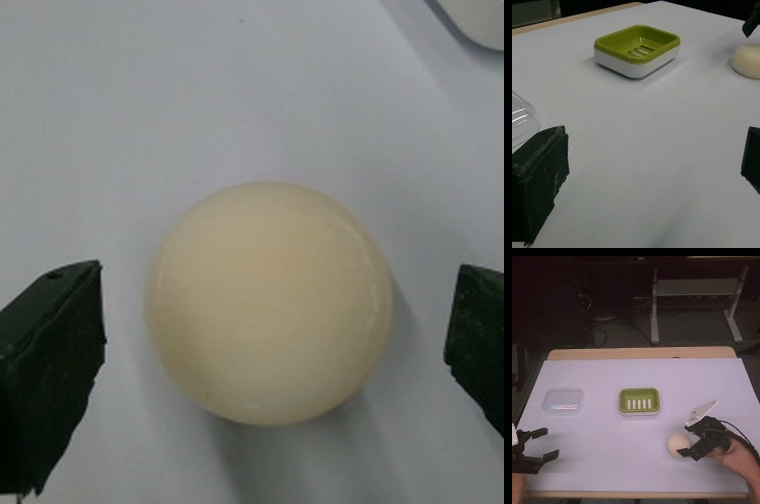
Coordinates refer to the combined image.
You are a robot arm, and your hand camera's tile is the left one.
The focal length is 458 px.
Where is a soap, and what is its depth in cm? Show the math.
Position in the image: (269, 303)
Opposite edges: (182, 216), (356, 390)
Apparent size = sqrt((356 - 182)^2 + (390 - 216)^2) = 246 px
Actual size ≈ 6.5 cm
Distance from the camera = focal length * actual size / apparent size = 458 * 6.5 / 246 = 12.1 cm
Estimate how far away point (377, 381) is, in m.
0.141
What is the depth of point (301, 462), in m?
0.136
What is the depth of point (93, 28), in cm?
19.4
